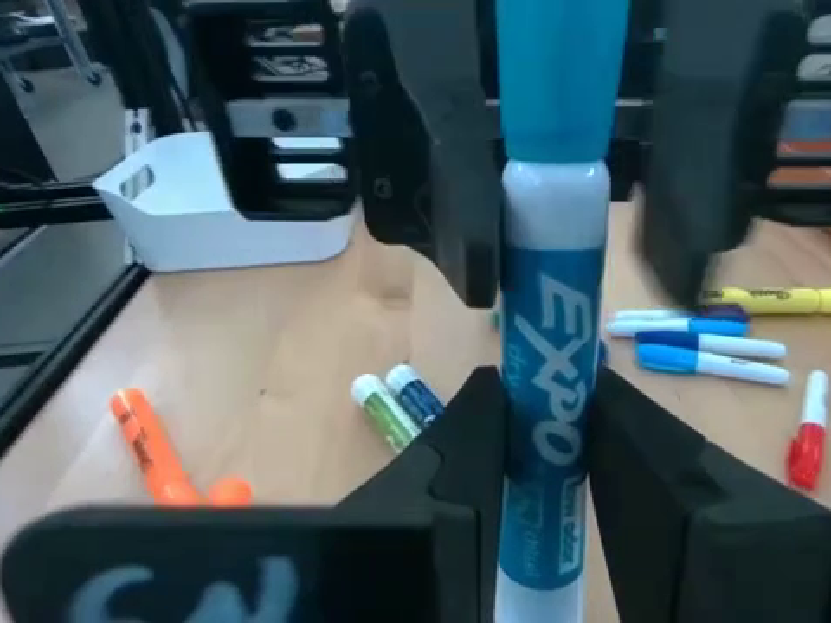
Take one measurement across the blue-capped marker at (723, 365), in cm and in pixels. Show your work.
Real size ~ 8.5 cm
Endpoints: (638, 356), (788, 373)
Apparent size = sqrt((788 - 638)**2 + (373 - 356)**2) = 151 px
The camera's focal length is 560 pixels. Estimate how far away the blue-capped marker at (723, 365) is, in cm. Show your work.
Depth = focal length * real size / apparent size = 560 * 8.5 / 151 = 31.5 cm
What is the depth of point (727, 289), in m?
0.39
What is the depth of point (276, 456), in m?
0.31
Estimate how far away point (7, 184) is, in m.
0.63
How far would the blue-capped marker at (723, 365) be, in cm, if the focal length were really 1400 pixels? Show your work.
Depth = focal length * real size / apparent size = 1400 * 8.5 / 151 = 78.8 cm
